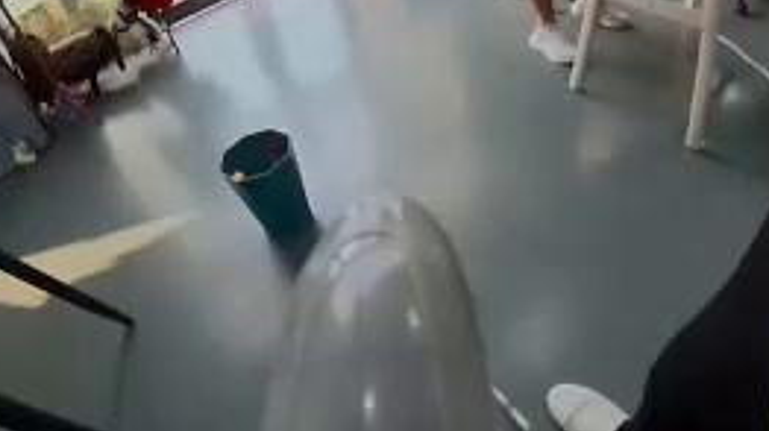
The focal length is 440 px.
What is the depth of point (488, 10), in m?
2.003
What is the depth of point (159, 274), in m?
1.391
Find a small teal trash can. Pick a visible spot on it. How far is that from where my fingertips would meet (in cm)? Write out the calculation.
Where the fingertips would meet: pixel (365, 420), depth ≈ 11.0 cm
Small teal trash can: pixel (286, 200), depth ≈ 125.4 cm
Forward = object depth - fingertip depth = 125.4 - 11.0 = 114.4 cm
Right of the fingertips ≈ -14.7 cm
Down from the fingertips ≈ -10.0 cm
Straight-line distance = sqrt(forward^2 + right^2 + down^2) = sqrt(114.4^2 + (-14.7)^2 + (-10.0)^2) = 115.8 cm
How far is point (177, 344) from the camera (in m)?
1.190
